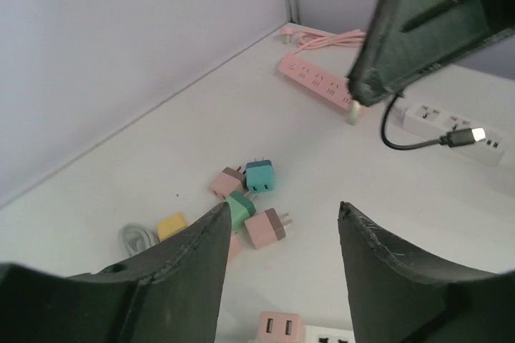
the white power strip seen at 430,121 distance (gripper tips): 43.1 centimetres
